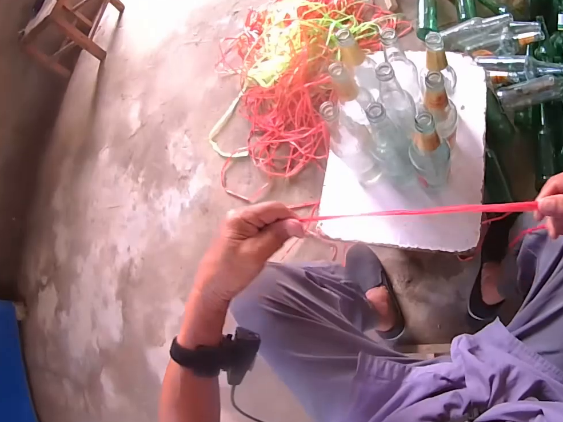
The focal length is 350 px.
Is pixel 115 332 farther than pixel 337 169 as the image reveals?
Yes

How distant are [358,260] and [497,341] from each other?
46.4 centimetres

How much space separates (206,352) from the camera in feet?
1.156

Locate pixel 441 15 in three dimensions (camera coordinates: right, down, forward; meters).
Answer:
(0.501, -0.654, 0.945)

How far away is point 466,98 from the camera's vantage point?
636mm

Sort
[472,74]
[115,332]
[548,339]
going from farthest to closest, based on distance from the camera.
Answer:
[115,332] > [472,74] > [548,339]

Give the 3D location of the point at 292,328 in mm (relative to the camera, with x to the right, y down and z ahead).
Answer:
(10, 159, 461)

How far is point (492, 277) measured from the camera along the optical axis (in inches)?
26.17

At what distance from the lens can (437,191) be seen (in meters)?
0.625

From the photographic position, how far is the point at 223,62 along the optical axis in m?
1.163

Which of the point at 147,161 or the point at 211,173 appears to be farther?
the point at 147,161

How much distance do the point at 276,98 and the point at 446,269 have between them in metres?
0.688

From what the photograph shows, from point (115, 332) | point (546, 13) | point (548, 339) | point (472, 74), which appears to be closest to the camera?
point (548, 339)

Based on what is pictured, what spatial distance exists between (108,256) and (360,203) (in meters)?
1.055

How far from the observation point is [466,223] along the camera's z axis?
580 millimetres

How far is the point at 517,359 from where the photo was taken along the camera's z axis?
0.391 metres

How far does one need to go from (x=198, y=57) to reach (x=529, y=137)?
1231 mm

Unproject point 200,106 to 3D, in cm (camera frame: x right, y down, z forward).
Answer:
(-30.5, -37.2, 122.5)

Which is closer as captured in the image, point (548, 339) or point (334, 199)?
point (548, 339)

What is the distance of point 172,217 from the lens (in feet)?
3.757

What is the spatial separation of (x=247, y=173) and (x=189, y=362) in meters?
0.788

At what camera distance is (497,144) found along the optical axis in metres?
0.769

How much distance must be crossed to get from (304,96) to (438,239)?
0.589 meters
